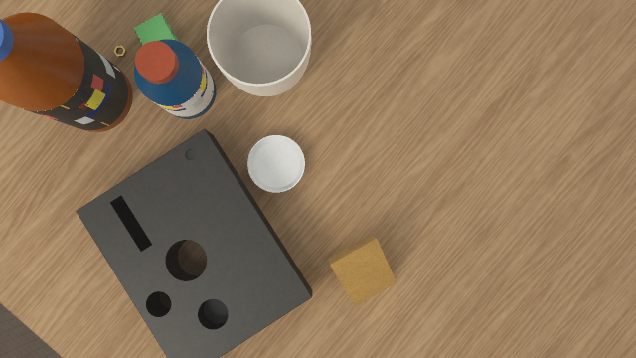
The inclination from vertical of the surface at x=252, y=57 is 90°.
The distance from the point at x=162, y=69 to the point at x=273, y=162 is 15.5cm.
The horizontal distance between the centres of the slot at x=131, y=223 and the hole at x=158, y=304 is 7.3cm.
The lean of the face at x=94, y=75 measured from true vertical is 0°.
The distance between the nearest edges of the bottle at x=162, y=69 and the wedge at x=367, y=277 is 17.8cm.
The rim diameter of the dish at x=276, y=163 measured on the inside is 5.1cm.
